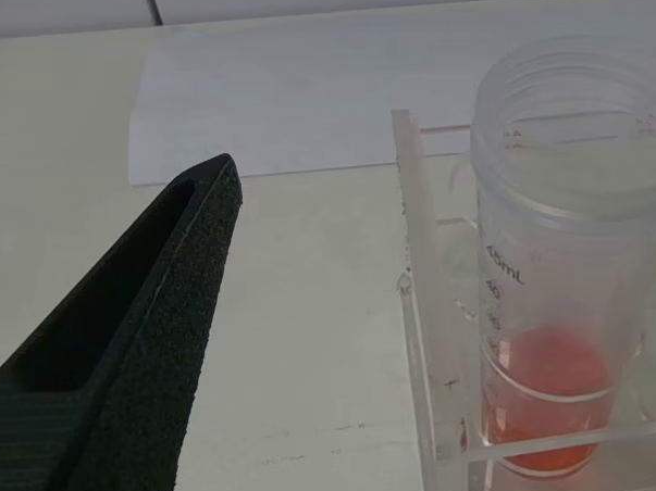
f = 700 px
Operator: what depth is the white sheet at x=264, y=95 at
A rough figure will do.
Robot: 296 mm.
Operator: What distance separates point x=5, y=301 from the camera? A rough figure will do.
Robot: 248 mm.
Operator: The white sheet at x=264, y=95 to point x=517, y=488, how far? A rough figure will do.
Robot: 187 mm.
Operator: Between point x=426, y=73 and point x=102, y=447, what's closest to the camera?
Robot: Point x=102, y=447.
